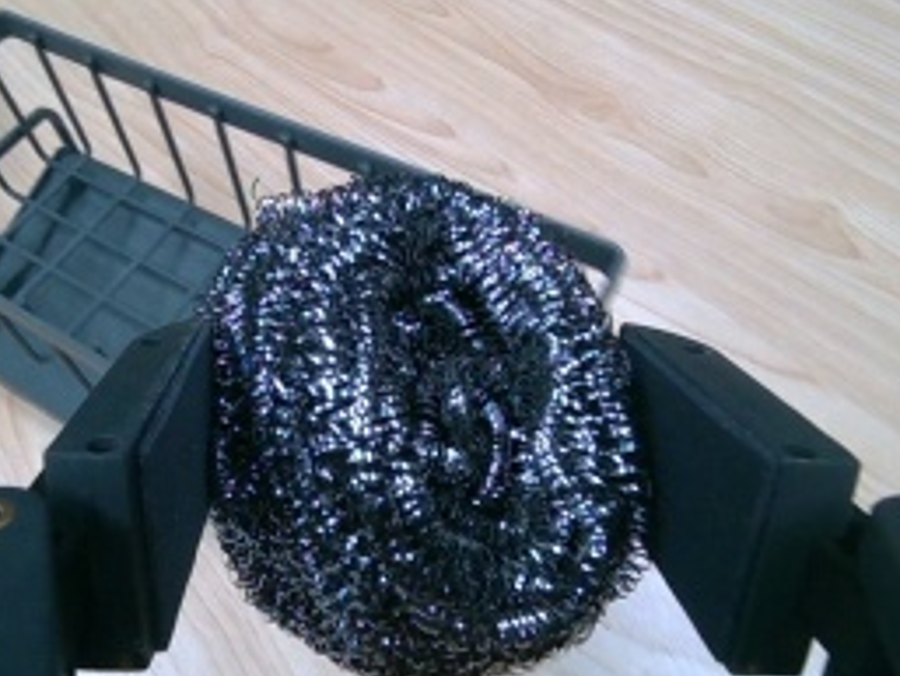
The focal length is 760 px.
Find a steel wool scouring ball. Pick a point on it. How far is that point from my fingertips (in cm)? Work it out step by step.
Where the fingertips would meet: at (412, 397), depth ≈ 11.2 cm
Steel wool scouring ball: at (432, 502), depth ≈ 8.4 cm
Forward = object depth - fingertip depth = 8.4 - 11.2 = -2.8 cm
Right of the fingertips ≈ 0.0 cm
Down from the fingertips ≈ 1.0 cm
Total distance = sqrt(forward^2 + right^2 + down^2) = sqrt((-2.8)^2 + 0.0^2 + 1.0^2) = 3.0 cm
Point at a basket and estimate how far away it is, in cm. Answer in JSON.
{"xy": [50, 176], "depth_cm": 31.1}
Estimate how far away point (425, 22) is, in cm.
40.2
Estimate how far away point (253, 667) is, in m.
0.24
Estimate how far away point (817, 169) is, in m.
0.32
